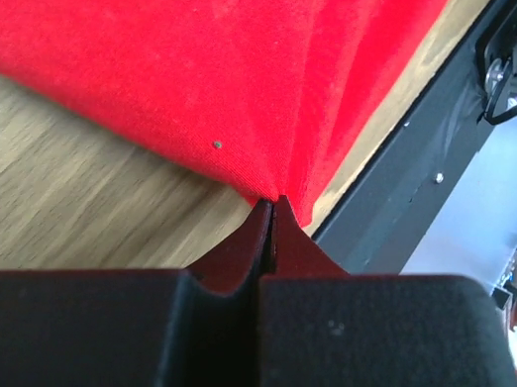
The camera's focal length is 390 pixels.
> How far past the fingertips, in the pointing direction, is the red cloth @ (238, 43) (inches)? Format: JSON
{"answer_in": 1.7}
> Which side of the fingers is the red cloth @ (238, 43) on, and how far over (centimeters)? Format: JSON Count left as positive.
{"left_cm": 1.3}
